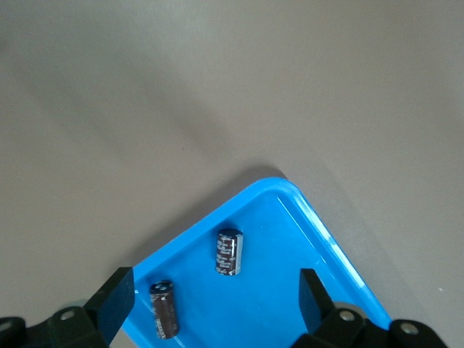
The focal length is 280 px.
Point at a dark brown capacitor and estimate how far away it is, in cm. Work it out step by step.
Pixel: (162, 291)
Edge pixels: (154, 311), (174, 308)
Span in the image = √((174 − 154)² + (311 − 308)²) = 20 px
Physical span ≈ 2.3 cm
Depth = focal length × physical span ÷ span in the image = 280 × 2.3 ÷ 20 = 32.2 cm
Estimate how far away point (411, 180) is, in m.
0.32
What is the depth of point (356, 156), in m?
0.32
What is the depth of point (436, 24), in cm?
29.2
